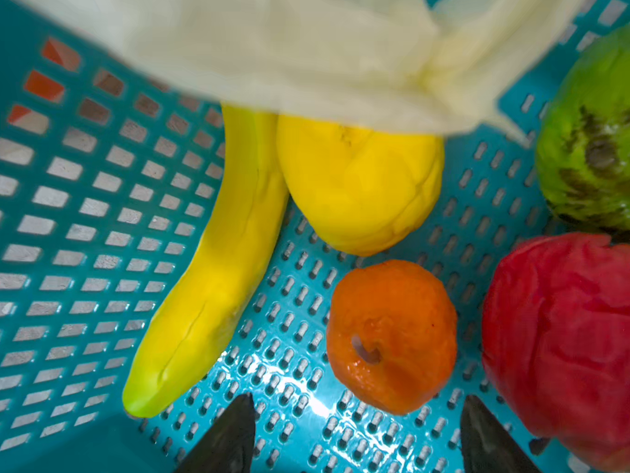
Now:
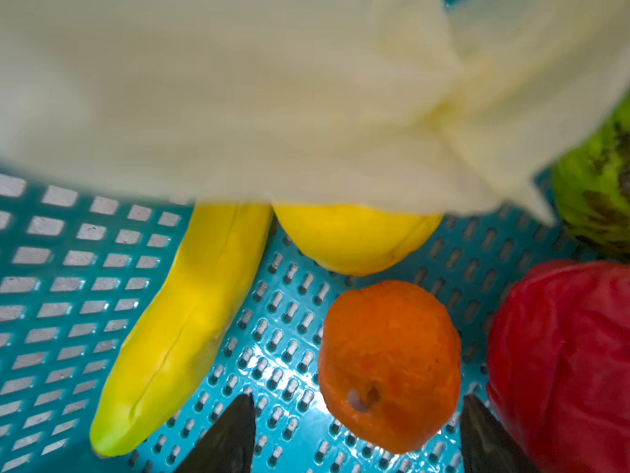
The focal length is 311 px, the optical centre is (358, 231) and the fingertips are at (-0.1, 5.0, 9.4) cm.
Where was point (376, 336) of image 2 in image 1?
[378, 302]
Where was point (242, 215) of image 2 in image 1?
[260, 203]
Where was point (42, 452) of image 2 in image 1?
[75, 423]
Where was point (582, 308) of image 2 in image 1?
[558, 269]
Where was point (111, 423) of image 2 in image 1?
[141, 386]
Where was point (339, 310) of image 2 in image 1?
[345, 285]
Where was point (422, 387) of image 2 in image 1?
[420, 348]
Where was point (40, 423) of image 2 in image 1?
[76, 393]
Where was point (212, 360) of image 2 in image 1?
[230, 336]
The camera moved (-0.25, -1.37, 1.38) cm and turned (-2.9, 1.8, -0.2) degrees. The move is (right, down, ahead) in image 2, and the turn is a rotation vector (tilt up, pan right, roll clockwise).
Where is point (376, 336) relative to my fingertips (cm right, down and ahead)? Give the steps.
Same point in image 1: (378, 302)
Lens distortion: small
With the camera's turn undone = (378, 302) rotated by (2.9, -1.8, 0.2) degrees = (368, 286)
Shift in y = 286 - 336 = -50 px
Pixels from centre = 286 - 231 = 55 px
Depth = (focal length × move down - pixels from centre × move ahead) / shift = (311 × (-1.37) - 55 × 1.38) / (-50) = (-426.07 - 75.9) / (-50) = -501.97 / (-50) = 10.0 cm
Right of the camera ≈ 0.6 cm
Down from the camera ≈ 3.1 cm
From the fingertips = (right, down, depth) - fingertips = (0.6, 3.1, 10.0) - (-0.1, 5.0, 9.4) = (0.7, -1.9, 0.6) cm
Between the fingers? maybe
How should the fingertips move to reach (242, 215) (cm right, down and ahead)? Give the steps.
Same point in image 1: (260, 203)
Lens distortion: small
With the camera's turn undone = (260, 203) rotated by (2.9, -1.8, 0.2) degrees = (249, 186)
Shift in y = 186 - 215 = -29 px
Pixels from centre = 186 - 231 = -45 px
Depth = (focal length × move down - pixels from centre × move ahead) / shift = (311 × (-1.37) - (-45) × 1.38) / (-29) = (-426.07 - (-62.1)) / (-29) = -363.97 / (-29) = 12.6 cm
Right of the camera = (x - centre x) × depth / focal length = (242 - 358) × 12.6 / 311 = -4.7 cm
Down from the camera = (y - centre y) × depth / focal length = (215 - 231) × 12.6 / 311 = -0.6 cm
From the fingertips = (right, down, depth) - fingertips = (-4.7, -0.6, 12.6) - (-0.1, 5.0, 9.4) = (-4.6, -5.6, 3.2) cm
Between the fingers? no
